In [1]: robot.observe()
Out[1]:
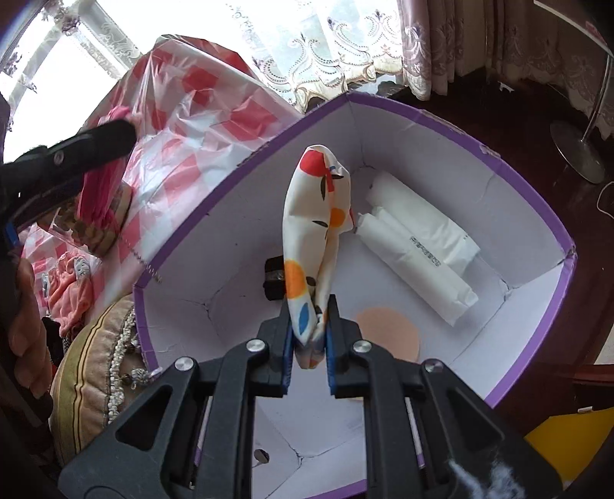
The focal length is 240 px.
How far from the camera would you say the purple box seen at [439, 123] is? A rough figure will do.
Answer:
151 millimetres
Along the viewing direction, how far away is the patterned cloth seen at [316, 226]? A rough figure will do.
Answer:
118 millimetres
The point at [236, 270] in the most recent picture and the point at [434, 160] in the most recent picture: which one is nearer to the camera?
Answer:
the point at [434, 160] in the most recent picture
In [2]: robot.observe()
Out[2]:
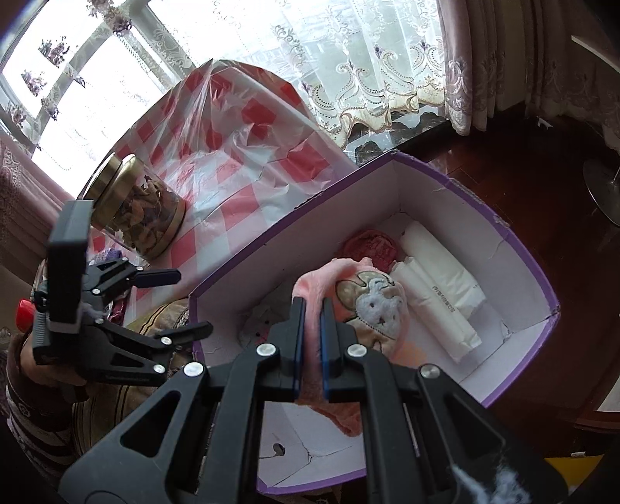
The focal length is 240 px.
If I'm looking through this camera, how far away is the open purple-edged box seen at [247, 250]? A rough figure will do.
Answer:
258 millimetres
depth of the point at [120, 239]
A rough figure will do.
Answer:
310 millimetres
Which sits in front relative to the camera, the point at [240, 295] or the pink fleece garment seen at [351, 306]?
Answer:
the pink fleece garment seen at [351, 306]
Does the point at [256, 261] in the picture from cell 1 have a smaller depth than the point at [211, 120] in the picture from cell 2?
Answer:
yes
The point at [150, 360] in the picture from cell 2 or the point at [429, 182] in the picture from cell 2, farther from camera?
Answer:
the point at [429, 182] in the picture from cell 2
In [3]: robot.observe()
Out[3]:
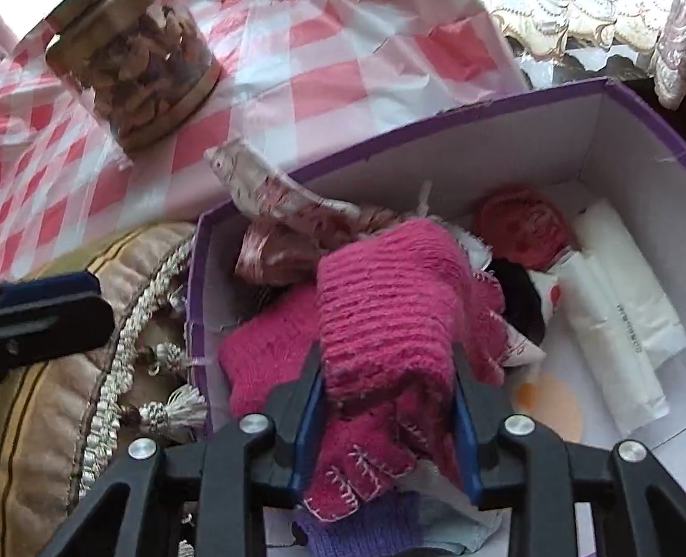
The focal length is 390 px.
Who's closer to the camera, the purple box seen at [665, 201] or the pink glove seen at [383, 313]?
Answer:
the pink glove
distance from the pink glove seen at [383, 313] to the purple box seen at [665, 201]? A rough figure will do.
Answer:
227 millimetres
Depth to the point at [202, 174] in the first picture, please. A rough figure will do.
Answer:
229 millimetres
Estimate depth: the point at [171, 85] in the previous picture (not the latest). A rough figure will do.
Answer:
551 millimetres
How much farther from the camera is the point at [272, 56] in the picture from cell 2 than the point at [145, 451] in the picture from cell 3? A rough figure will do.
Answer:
562 millimetres
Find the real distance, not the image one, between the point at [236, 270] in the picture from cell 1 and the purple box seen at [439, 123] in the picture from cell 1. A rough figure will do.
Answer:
272 millimetres
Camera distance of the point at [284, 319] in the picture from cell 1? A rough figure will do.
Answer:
95 millimetres
